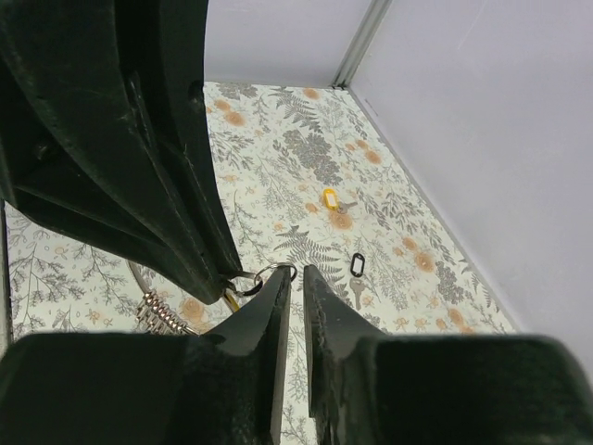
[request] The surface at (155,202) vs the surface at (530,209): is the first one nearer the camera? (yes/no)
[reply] Yes.
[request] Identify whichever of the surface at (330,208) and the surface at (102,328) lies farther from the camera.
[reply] surface at (330,208)
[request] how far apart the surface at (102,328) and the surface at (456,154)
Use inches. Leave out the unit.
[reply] 26.7
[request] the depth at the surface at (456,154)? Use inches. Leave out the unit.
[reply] 28.6
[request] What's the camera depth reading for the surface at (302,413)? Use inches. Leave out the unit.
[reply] 16.8
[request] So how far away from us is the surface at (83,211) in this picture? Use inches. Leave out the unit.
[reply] 4.6
